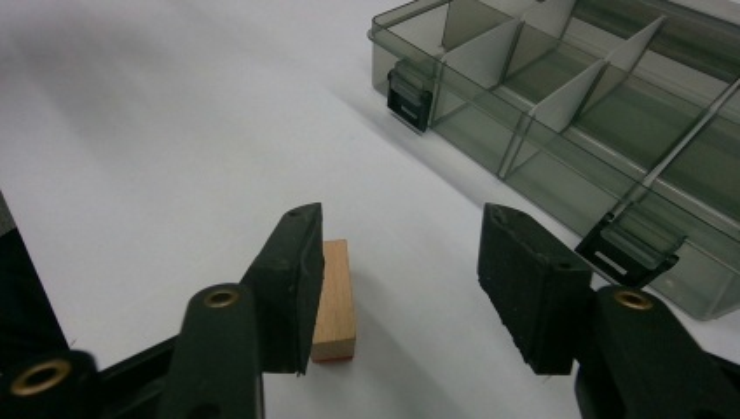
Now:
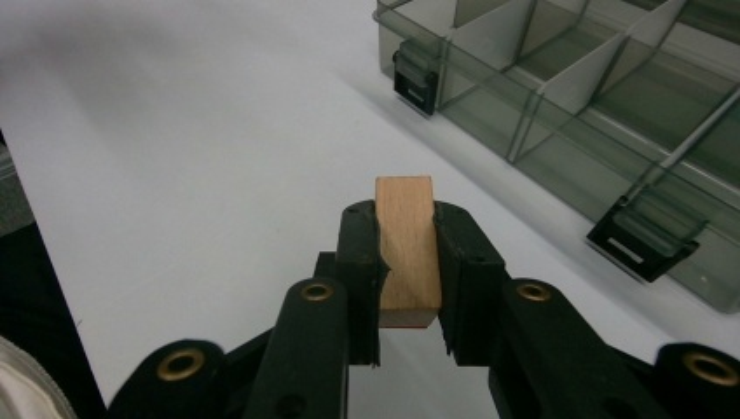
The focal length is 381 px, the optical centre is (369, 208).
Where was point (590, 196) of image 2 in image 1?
[577, 212]
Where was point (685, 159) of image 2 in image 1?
[660, 177]
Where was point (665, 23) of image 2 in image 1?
[638, 50]
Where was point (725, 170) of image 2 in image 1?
[694, 187]
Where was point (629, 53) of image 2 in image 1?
[606, 77]
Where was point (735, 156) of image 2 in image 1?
[703, 174]
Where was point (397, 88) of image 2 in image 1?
[390, 104]
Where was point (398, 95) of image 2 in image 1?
[391, 111]
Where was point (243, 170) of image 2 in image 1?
[239, 184]
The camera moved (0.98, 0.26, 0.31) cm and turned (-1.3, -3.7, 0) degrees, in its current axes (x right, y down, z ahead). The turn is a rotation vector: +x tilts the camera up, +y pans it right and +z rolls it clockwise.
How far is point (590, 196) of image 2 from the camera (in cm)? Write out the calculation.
Match in image 1: (577, 212)
Lens distortion: small
With the camera's turn undone = (577, 212) rotated by (1.3, 3.7, 0) degrees = (610, 203)
Shift in x = 610 - 590 = 20 px
Pixels from centre = 610 - 369 = 241 px
Depth = (focal length * move right - pixels from centre * move ahead) / shift = (381 * 0.98 - 241 * 0.31) / 20 = (373.38 - 74.71) / 20 = 298.67 / 20 = 14.9 cm
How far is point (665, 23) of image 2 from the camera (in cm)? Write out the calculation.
Match in image 1: (638, 50)
Lens distortion: small
With the camera's turn undone = (638, 50) rotated by (1.3, 3.7, 0) degrees = (680, 31)
Shift in x = 680 - 665 = 15 px
Pixels from centre = 680 - 369 = 311 px
Depth = (focal length * move right - pixels from centre * move ahead) / shift = (381 * 0.98 - 311 * 0.31) / 15 = (373.38 - 96.41) / 15 = 276.97 / 15 = 18.5 cm
